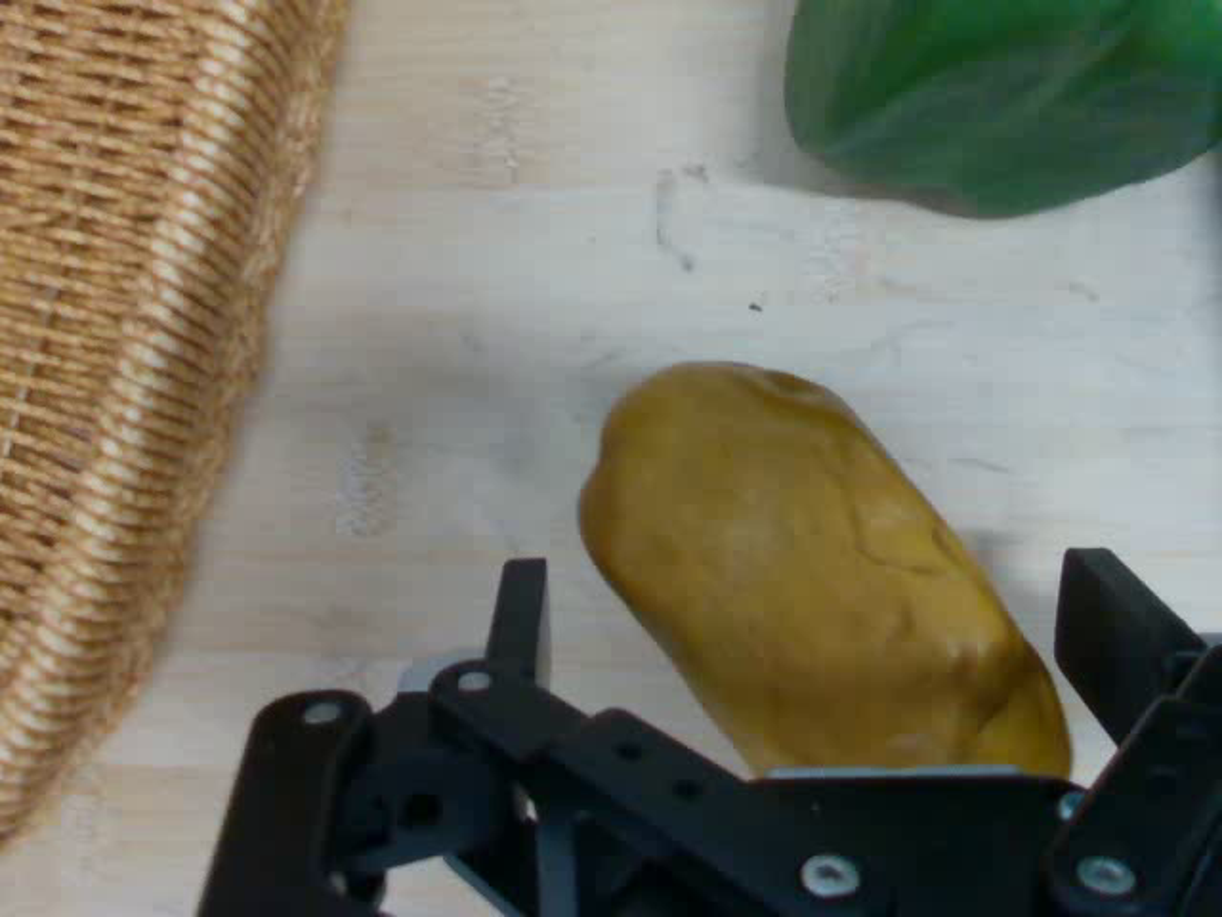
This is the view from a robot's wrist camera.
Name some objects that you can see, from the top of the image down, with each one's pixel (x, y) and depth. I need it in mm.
green bell pepper: [982, 107], 179 mm
wicker basket: [155, 155], 240 mm
brown potato: [808, 595], 168 mm

